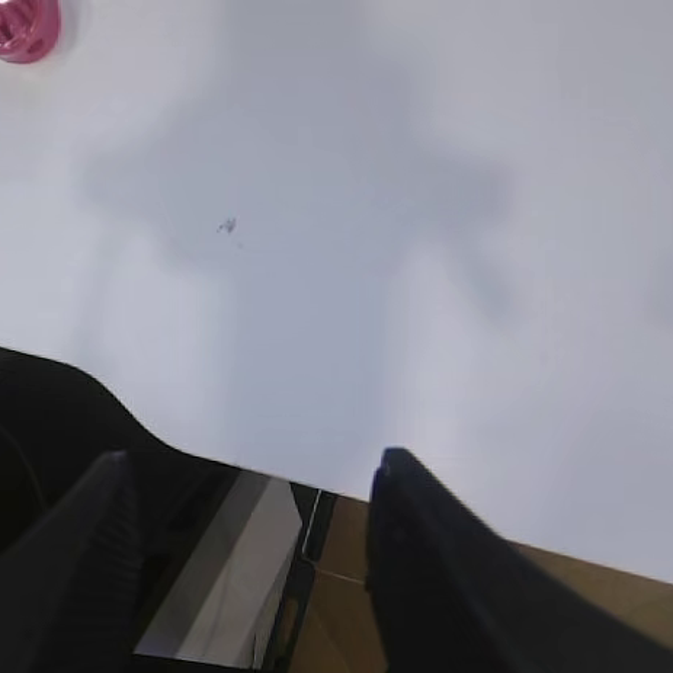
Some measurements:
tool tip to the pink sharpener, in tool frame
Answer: left 89 mm, up 62 mm, forward 203 mm
